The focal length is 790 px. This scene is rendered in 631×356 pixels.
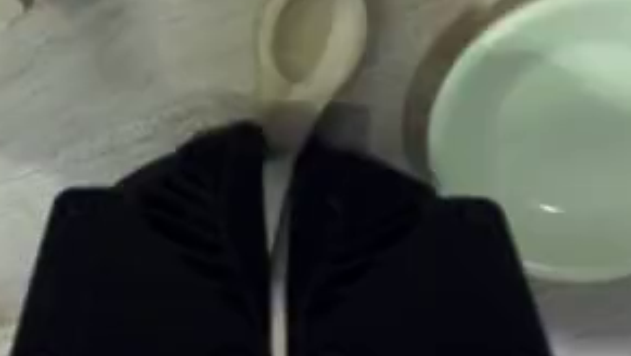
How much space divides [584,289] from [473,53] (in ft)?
0.277

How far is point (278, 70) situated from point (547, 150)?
7.1 centimetres

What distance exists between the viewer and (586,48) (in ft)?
0.626

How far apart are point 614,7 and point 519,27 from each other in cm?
2.1

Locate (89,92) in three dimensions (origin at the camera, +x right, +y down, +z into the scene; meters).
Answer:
(-0.059, -0.022, 0.203)

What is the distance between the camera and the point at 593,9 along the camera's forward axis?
0.181 m

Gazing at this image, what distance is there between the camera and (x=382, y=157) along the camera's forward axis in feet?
0.693

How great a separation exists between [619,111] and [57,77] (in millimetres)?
142

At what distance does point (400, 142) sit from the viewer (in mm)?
209

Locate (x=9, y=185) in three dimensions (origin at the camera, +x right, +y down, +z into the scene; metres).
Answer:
(-0.085, 0.002, 0.218)

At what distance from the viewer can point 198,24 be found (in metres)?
0.193

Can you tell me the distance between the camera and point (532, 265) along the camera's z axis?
212mm

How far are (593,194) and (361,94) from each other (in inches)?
2.57

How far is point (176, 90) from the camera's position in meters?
0.202

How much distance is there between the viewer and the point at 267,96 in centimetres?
20.5

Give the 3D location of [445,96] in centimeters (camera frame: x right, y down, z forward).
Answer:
(3.1, -2.0, 19.1)

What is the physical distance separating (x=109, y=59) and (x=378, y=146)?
0.073m

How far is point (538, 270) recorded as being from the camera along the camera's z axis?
212 mm
